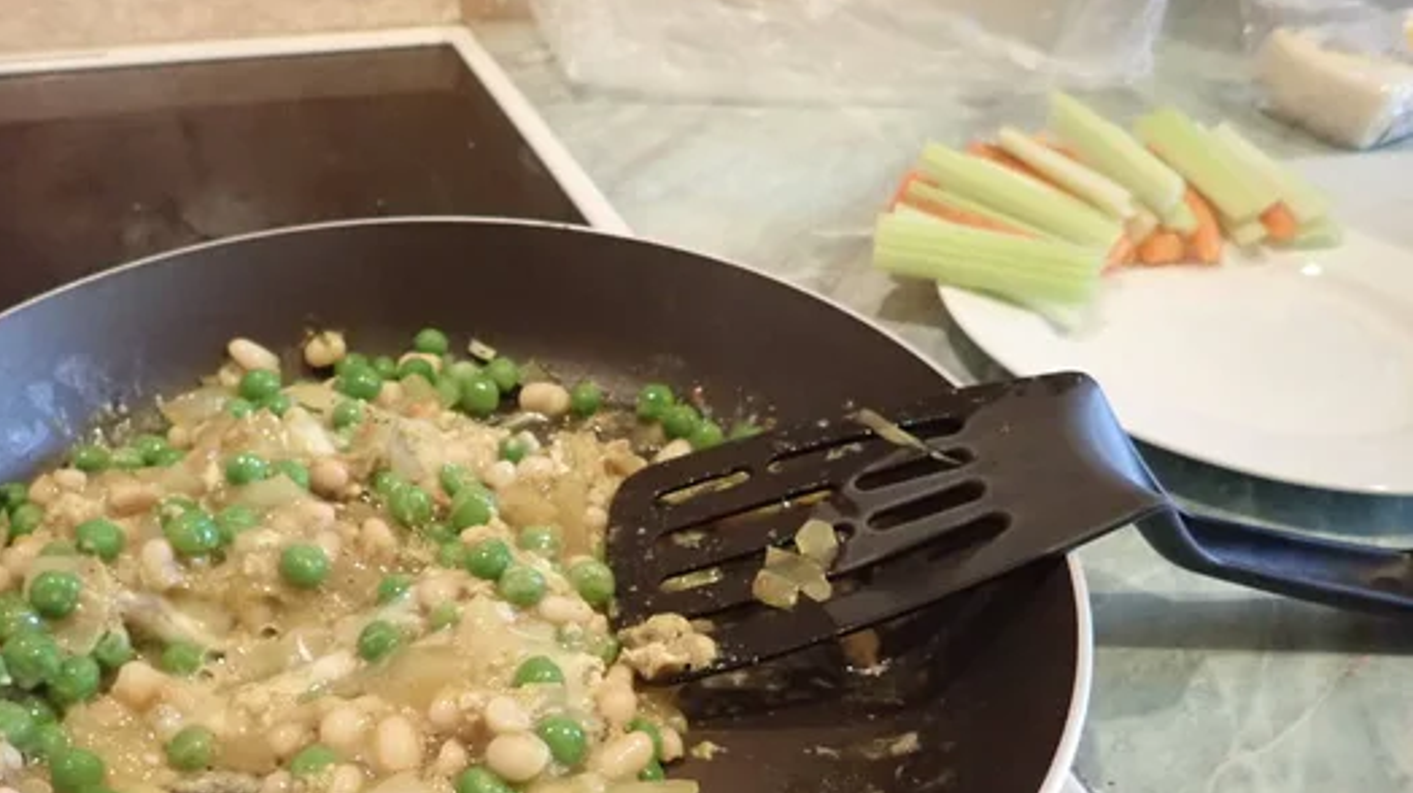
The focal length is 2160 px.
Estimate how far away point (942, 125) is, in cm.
72.1
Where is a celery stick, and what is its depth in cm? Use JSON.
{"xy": [985, 260], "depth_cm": 58.8}
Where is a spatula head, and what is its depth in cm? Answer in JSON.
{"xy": [877, 511], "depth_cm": 47.1}
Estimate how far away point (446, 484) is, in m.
0.536
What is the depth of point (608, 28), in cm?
74.4
